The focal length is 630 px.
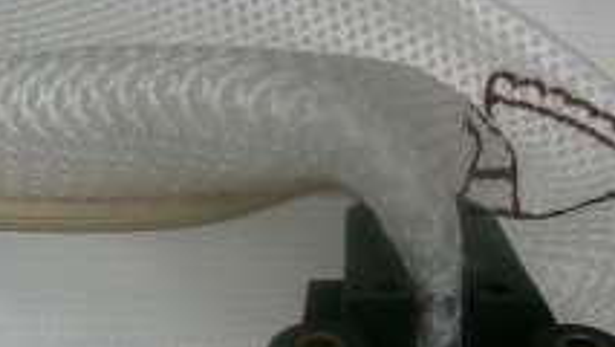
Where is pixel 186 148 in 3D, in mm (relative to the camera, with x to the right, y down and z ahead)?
(-19, -4, 103)

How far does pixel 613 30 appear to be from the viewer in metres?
0.247

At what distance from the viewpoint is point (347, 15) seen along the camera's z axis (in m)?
0.170

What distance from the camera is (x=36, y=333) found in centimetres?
17.6

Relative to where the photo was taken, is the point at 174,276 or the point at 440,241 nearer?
the point at 440,241

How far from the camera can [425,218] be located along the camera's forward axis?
87 millimetres

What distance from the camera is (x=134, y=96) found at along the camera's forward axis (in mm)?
99

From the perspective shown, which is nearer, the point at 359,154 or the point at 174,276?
the point at 359,154

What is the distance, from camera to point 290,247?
17.2 cm

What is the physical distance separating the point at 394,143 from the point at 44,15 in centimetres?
15.1

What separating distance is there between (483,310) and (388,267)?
15 mm

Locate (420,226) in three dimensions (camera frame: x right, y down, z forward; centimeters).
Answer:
(1.6, 0.8, 8.7)

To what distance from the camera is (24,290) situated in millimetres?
181

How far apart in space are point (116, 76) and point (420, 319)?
58 mm

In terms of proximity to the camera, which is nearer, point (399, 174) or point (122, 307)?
point (399, 174)

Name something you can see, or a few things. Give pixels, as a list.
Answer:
- white mesh bag (174, 91)

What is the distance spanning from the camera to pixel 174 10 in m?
0.190
